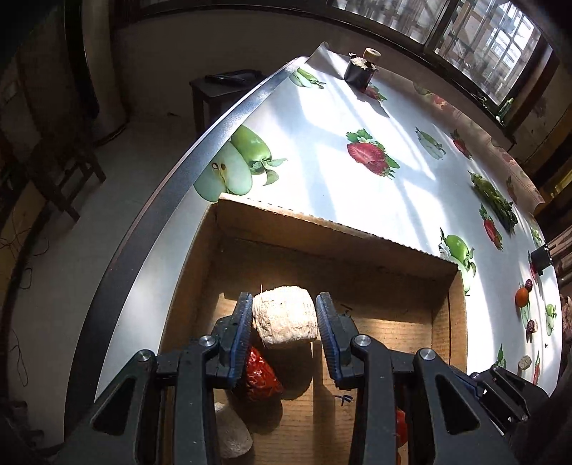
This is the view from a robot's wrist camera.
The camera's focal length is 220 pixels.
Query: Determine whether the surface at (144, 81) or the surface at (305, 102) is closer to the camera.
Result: The surface at (305, 102)
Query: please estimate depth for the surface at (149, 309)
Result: 0.107 m
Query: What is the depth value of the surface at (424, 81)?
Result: 0.710 m
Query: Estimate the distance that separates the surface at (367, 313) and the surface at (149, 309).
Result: 0.146 m
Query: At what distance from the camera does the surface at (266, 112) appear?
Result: 0.211 m
